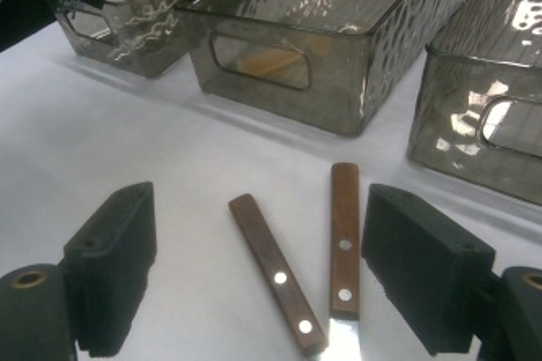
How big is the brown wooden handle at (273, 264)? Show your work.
True size ≈ 9.4 cm
Edge pixels: (241, 198), (317, 352)
Apparent size = √((317 − 241)² + (352 − 198)²) = 172 px
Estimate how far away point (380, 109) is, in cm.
25.9
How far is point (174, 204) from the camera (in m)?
0.238
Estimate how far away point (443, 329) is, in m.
0.071
